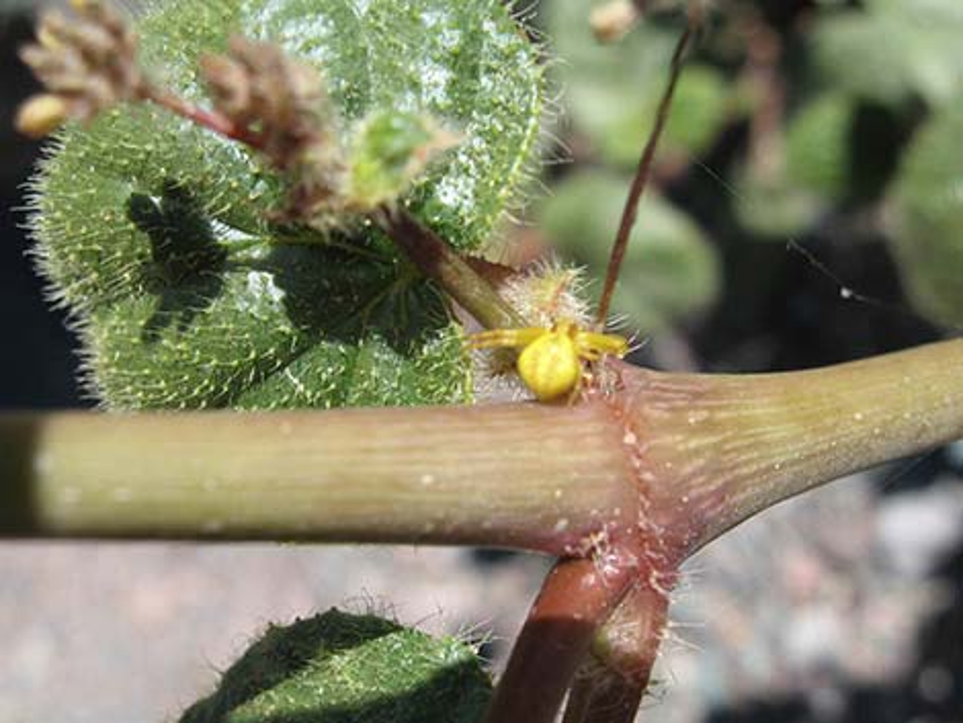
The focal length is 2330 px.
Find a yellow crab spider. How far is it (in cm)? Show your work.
Location: (552, 355)
Endpoints: (470, 343), (623, 355)
Size in the image = √((623 - 470)² + (355 - 343)²) = 153 px
Physical size ≈ 1.2 cm
Distance from the camera = focal length · physical size / size in the image = 2330 · 1.2 / 153 = 18.3 cm
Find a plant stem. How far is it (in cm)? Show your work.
Location: (642, 175)
Endpoints: (597, 322), (691, 19)
Size in the image = √((691 - 597)² + (322 - 19)²) = 317 px
Physical size ≈ 2.6 cm
Distance from the camera = focal length · physical size / size in the image = 2330 · 2.6 / 317 = 19.1 cm
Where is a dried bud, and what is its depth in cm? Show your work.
Location: (269, 99)
Endpoints: (207, 56), (326, 142)
Size in the image = √((326 - 207)² + (142 - 56)²) = 147 px
Physical size ≈ 1.0 cm
Distance from the camera = focal length · physical size / size in the image = 2330 · 1.0 / 147 = 15.9 cm
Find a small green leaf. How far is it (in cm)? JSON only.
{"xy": [390, 156], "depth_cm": 17.2}
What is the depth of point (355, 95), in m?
0.21
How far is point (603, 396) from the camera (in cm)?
18.5
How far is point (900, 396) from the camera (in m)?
0.20
